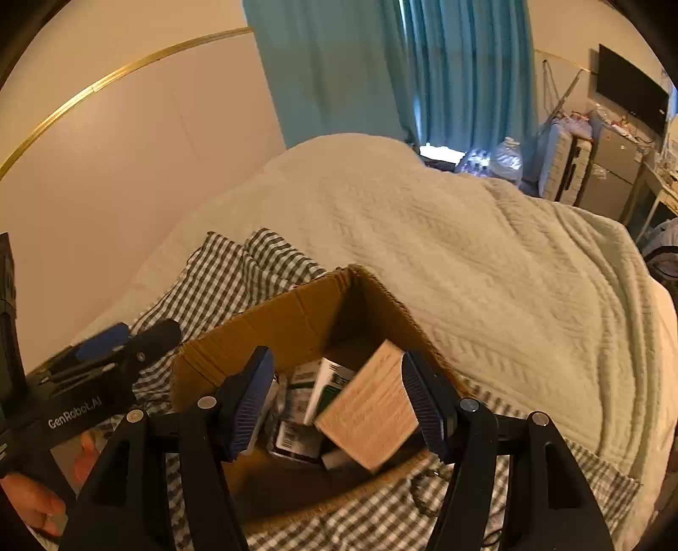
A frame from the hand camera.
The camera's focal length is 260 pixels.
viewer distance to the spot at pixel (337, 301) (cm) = 33.6
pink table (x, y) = pink table not found
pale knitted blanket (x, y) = (487, 263)
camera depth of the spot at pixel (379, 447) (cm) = 20.4
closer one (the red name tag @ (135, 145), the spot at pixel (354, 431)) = no red name tag in view
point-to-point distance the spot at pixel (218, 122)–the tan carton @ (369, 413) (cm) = 75.0
